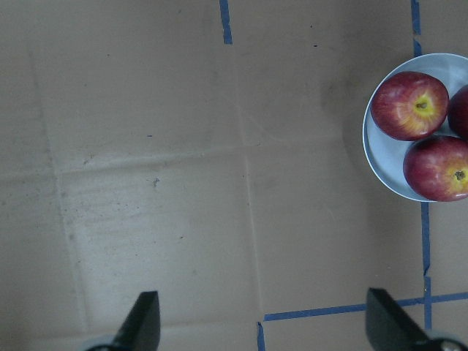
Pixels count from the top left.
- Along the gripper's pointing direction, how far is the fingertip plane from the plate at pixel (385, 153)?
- 283 mm.
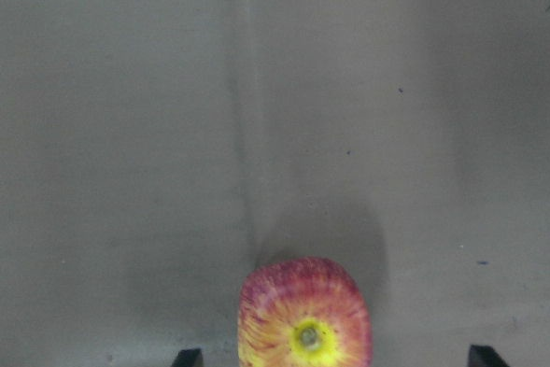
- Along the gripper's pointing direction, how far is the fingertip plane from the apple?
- 26 mm.
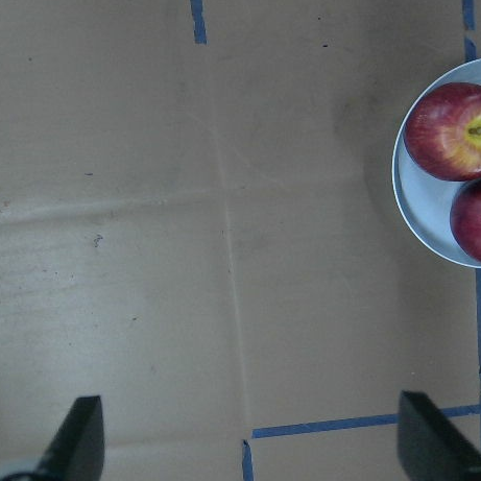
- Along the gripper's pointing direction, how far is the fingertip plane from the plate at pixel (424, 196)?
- 284 mm.
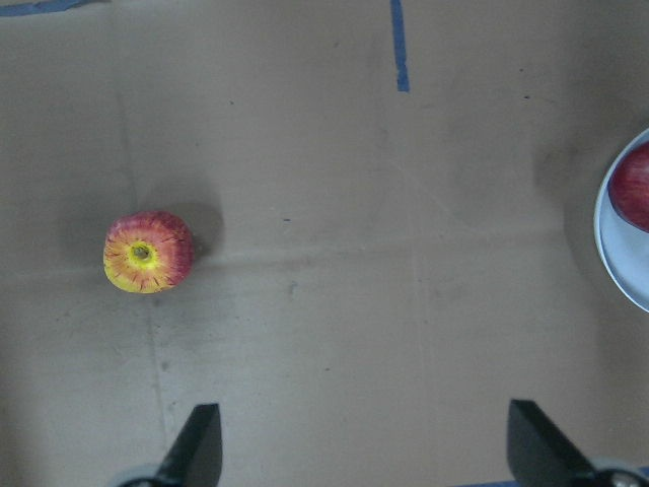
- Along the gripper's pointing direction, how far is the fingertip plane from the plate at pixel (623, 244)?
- 264 mm.
